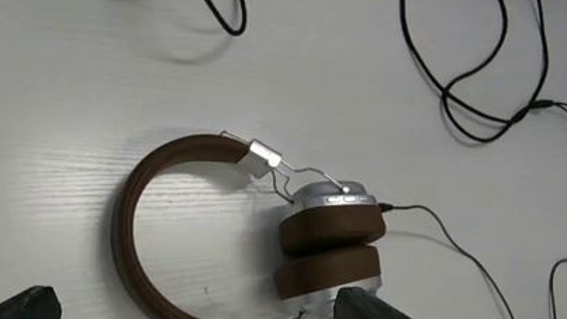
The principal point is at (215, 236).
<question>Find the displacement vector from the gripper fingertips to the brown headband, in mm, with components along the camera axes, x forward, y right, z down.</question>
<answer>(251, -10, -81)</answer>
<question>How far is the ear cup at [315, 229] from the closed-fingertip point along each camera axis (x forward, y right, z down)? Report x, y, z in mm, measured from the fingertips.</question>
<answer>(243, 78, -21)</answer>
